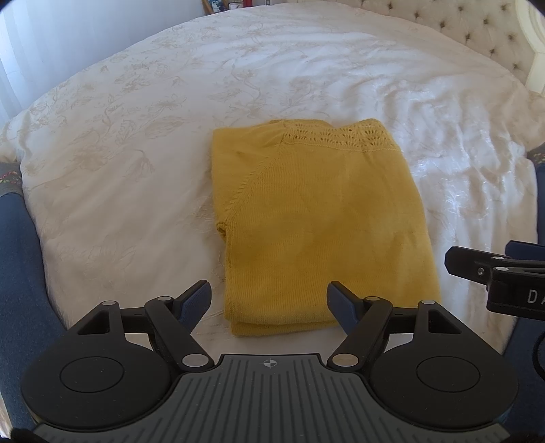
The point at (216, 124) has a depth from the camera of 31 cm.
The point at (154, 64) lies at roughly 46 cm from the camera.
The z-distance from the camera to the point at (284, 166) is 26 cm.
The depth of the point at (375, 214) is 23 cm.
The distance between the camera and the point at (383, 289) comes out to 19 cm.
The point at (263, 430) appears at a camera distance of 4 cm.
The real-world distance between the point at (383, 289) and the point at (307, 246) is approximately 7 cm.
